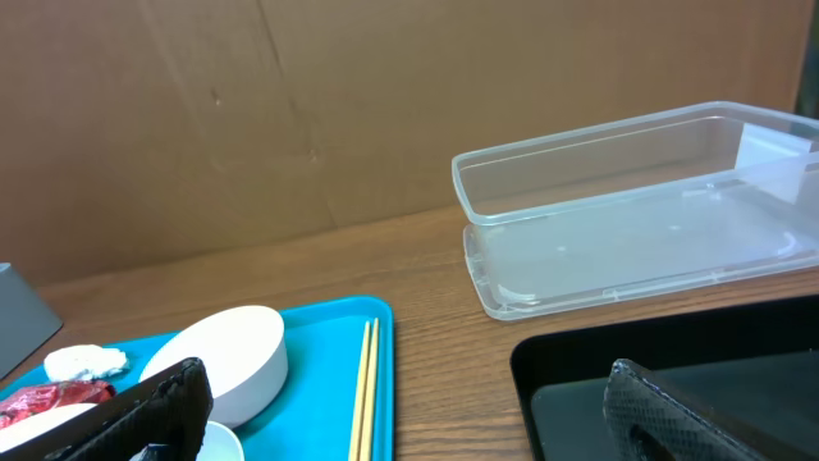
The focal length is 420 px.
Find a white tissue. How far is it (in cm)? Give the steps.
Position in the image: (86, 363)
Opposite edges: (44, 364), (127, 360)
Size in the image = √((127 - 44)² + (364 - 360)²) = 83 px
Actual size ≈ 8.6 cm
Distance = focal length × actual size / size in the image = 420 × 8.6 / 83 = 43.5 cm
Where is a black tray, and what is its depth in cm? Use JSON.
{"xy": [758, 338], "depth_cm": 28.3}
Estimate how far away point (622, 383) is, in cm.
8.8
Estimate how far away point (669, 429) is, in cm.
7.3
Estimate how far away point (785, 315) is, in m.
0.274
